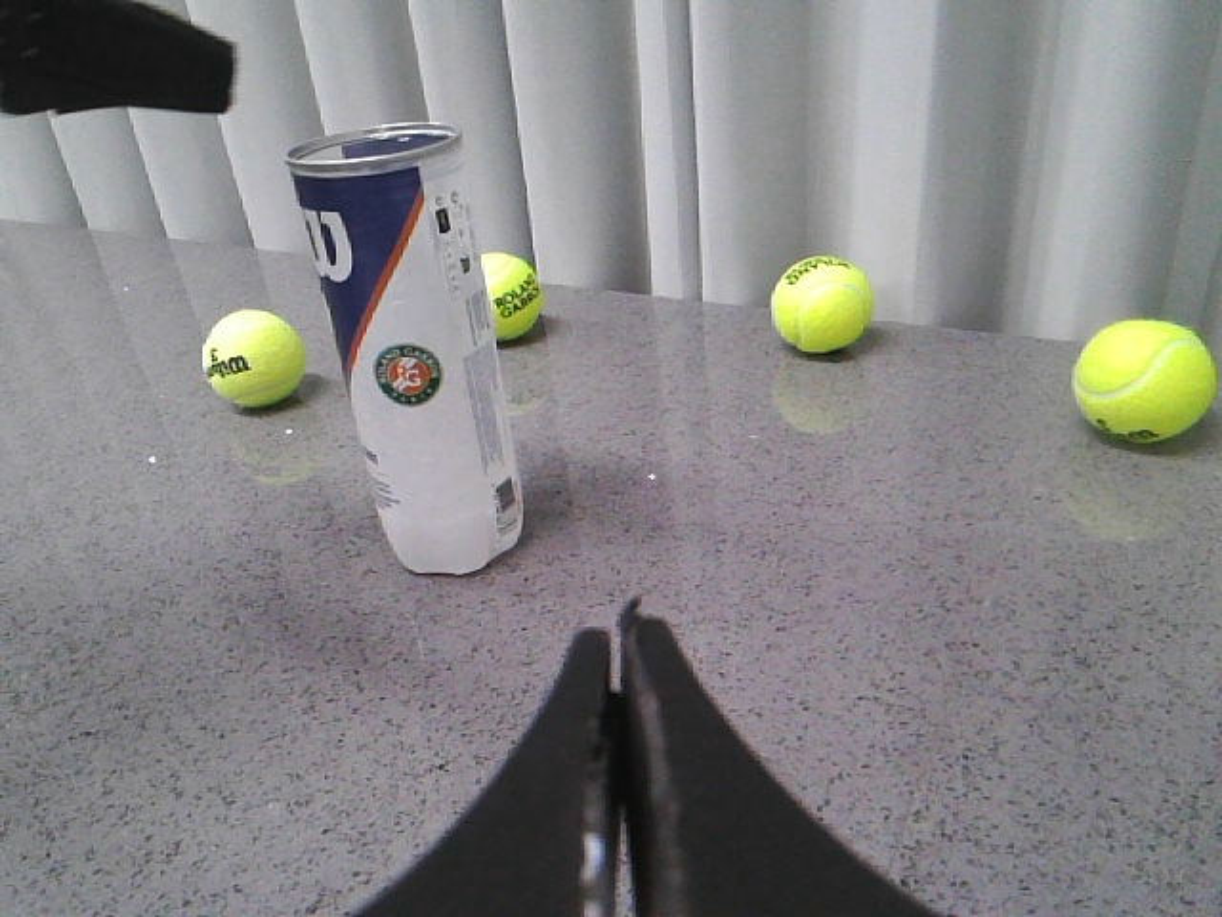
range to the Wilson ball at x=821, y=297 (inches): 25.1
range to the whole tennis can (inches): 14.4
the Wilson ball at x=821, y=297 width across (inches): 2.7
Distance (the whole tennis can at x=379, y=190, the Wilson ball at x=821, y=297) (inches): 14.1
